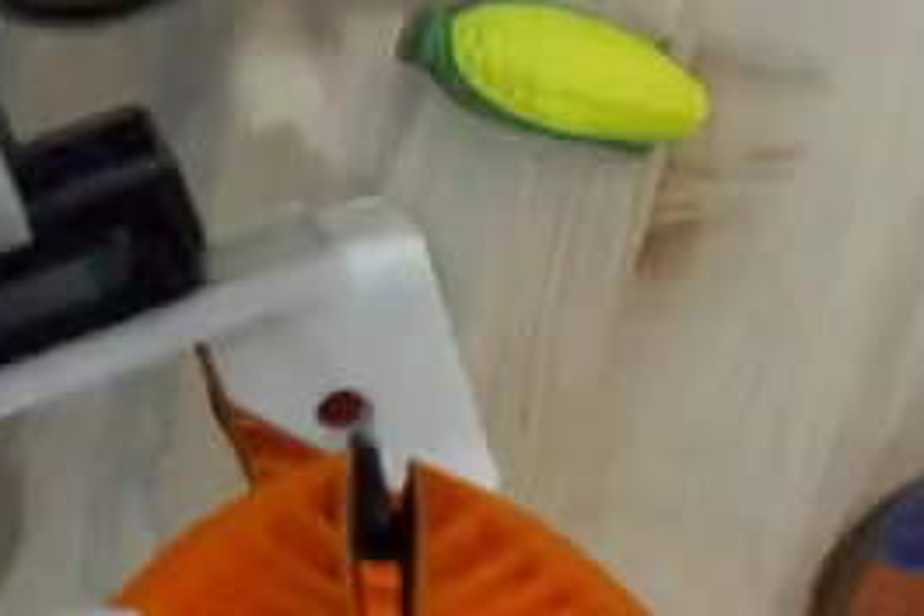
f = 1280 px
Prompt: How wide does the yellow-green vegetable at pixel (561, 75) measure in mm?
Response: 35

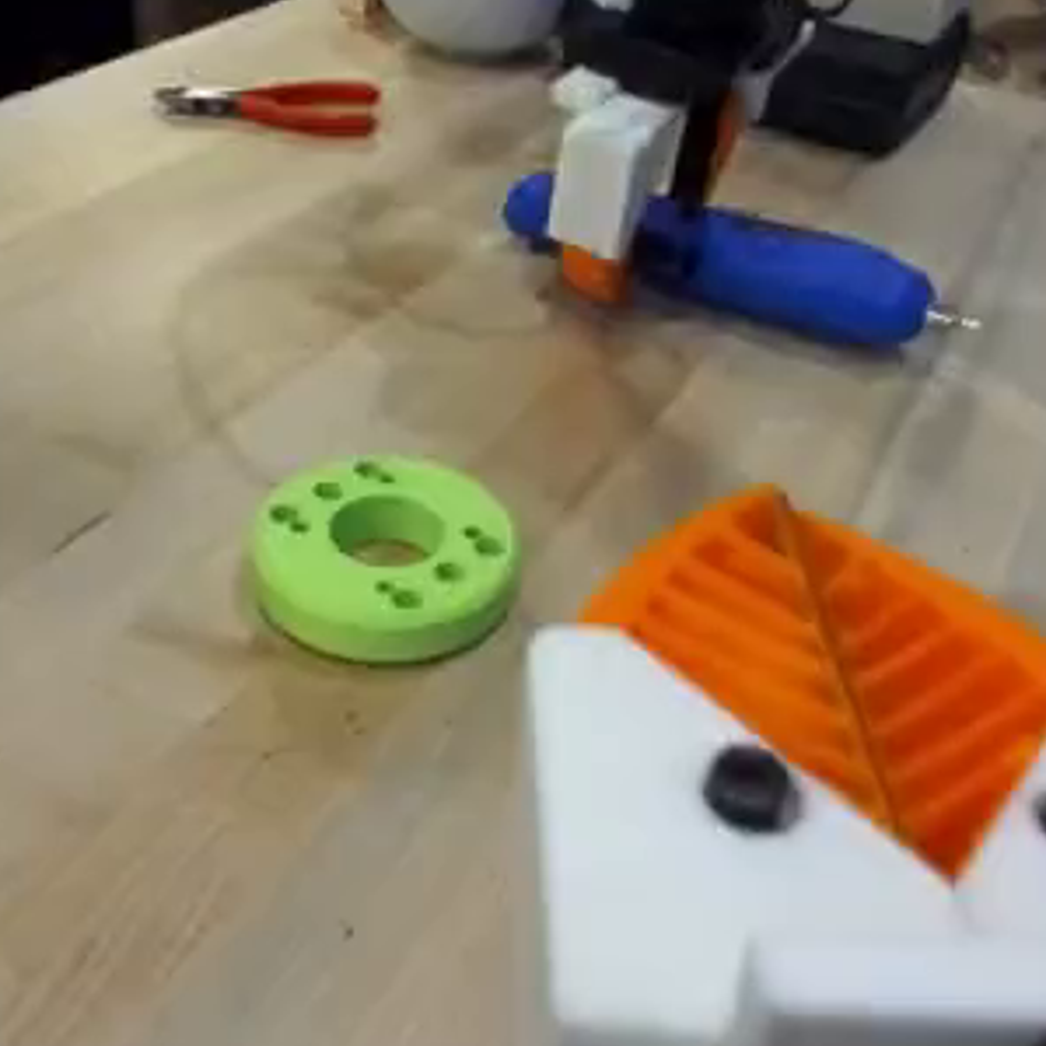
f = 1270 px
Prompt: How wide does the green disc at pixel (383, 554) measure in mm?
Response: 84

